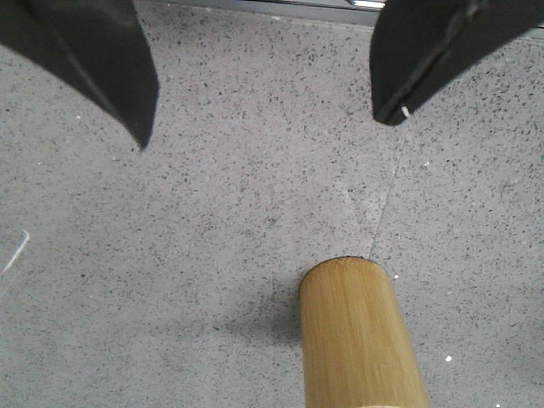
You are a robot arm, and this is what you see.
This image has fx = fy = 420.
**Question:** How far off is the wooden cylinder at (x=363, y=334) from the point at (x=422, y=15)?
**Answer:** 23.2 centimeters

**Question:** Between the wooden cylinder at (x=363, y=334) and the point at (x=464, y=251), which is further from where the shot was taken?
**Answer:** the point at (x=464, y=251)

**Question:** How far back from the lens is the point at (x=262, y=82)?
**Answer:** 26.6 centimeters

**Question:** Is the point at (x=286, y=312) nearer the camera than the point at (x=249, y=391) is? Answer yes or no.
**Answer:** yes

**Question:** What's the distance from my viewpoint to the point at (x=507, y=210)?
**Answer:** 32.3 centimeters

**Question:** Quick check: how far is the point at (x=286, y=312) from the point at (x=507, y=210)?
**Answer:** 20.0 centimeters

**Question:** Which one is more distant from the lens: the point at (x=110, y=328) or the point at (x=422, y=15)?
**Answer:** the point at (x=110, y=328)

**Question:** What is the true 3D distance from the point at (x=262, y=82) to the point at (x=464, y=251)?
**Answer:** 21.4 centimeters

